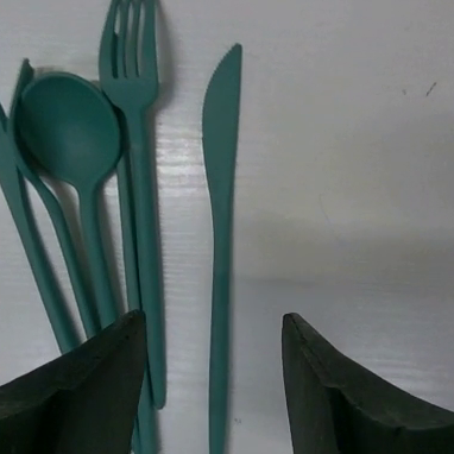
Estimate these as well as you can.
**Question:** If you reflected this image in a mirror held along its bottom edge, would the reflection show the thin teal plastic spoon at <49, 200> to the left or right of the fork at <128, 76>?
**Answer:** Left.

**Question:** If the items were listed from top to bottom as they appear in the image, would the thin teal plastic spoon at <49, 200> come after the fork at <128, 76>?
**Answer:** Yes.

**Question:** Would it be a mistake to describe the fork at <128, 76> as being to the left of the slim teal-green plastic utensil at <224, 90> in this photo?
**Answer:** No.

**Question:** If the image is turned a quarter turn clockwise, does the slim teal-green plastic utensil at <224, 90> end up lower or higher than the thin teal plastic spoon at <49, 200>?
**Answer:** Lower.

